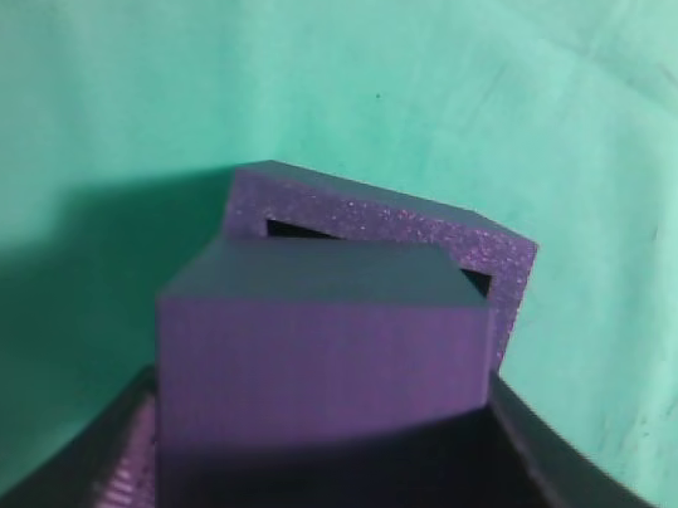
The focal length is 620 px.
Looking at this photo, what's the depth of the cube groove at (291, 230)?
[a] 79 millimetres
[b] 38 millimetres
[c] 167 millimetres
c
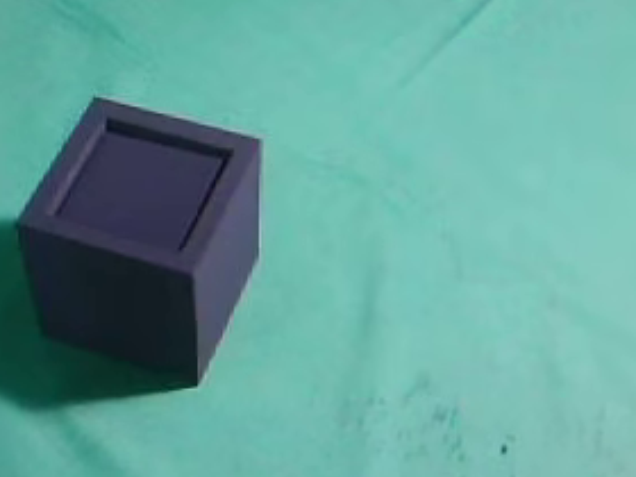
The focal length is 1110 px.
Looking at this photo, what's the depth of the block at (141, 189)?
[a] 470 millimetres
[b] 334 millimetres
a
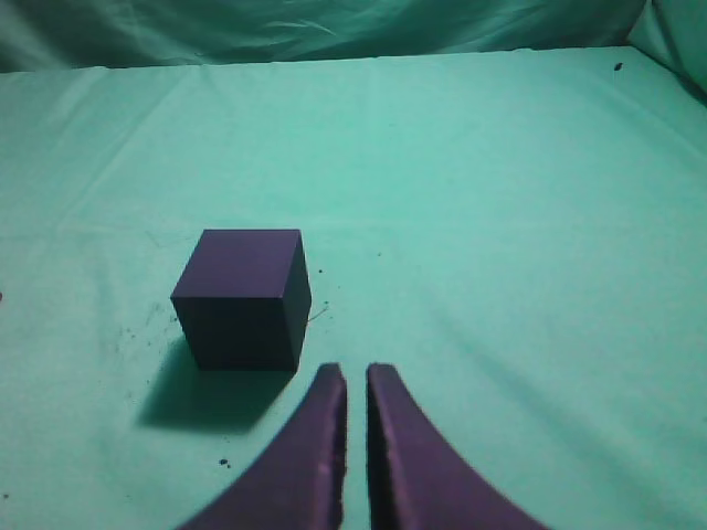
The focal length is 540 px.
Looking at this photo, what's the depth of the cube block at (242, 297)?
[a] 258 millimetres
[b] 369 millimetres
a
